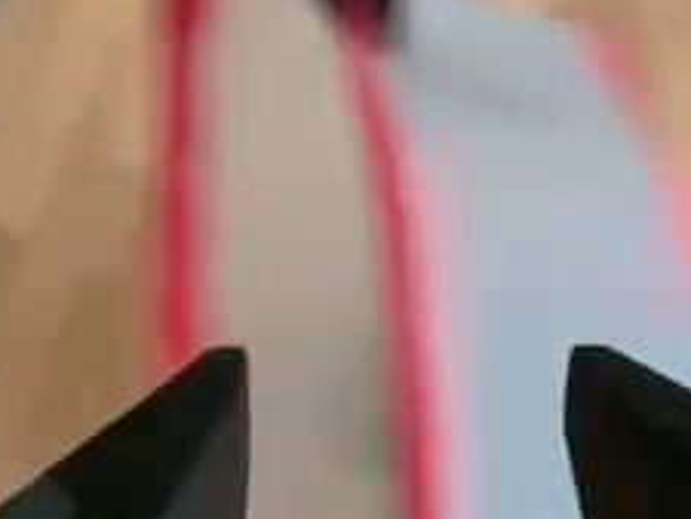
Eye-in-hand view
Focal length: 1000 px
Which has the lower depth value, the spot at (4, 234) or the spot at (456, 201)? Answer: the spot at (4, 234)
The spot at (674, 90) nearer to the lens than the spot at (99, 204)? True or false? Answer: false
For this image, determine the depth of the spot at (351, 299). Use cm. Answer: ~31.6 cm
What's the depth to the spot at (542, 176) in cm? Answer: ~38.4 cm
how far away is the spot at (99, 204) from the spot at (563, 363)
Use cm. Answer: ~16.2 cm
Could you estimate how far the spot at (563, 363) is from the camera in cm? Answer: ~33.9 cm
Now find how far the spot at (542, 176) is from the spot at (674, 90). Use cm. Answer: ~11.0 cm
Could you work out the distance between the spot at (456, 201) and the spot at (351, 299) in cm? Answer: ~6.6 cm
